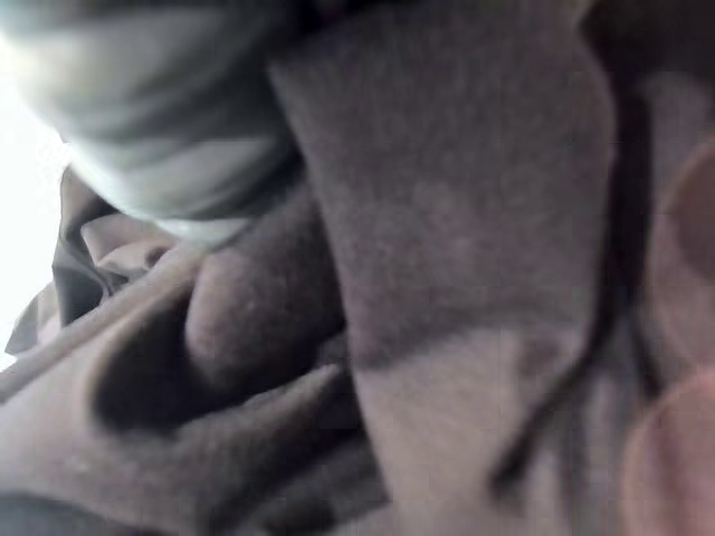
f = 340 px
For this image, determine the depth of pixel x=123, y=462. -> Approximately 63 mm
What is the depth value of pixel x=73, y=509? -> Approximately 67 mm
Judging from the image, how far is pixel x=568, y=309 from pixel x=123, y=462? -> Approximately 88 mm
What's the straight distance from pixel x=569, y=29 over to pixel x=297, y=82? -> Approximately 42 mm
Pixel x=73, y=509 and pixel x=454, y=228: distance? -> Approximately 93 mm
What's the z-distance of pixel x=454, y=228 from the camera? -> Approximately 58 mm
